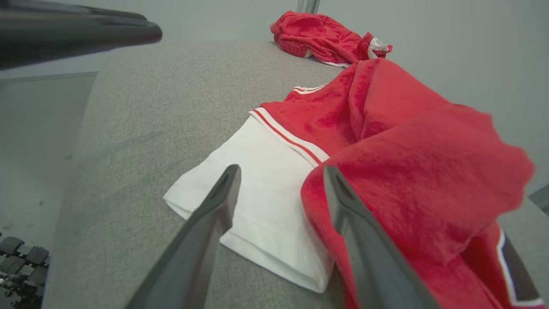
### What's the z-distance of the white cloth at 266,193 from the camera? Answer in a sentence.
Looking through the camera, the white cloth at 266,193 is about 0.176 meters away.

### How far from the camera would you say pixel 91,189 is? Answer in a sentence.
The estimated depth of pixel 91,189 from the camera is 0.175 meters.

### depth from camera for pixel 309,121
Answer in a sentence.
Pixel 309,121 is at a depth of 0.234 meters.

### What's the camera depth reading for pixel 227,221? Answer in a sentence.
From where the picture was taken, pixel 227,221 is about 0.087 meters away.

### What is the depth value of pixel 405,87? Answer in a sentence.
From where the picture was taken, pixel 405,87 is about 0.166 meters away.

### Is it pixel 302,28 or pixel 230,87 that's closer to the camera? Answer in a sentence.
Of pixel 302,28 and pixel 230,87, the lower depth value goes to pixel 230,87.

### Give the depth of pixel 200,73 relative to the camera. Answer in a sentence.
From the look of it, pixel 200,73 is 0.296 meters from the camera.

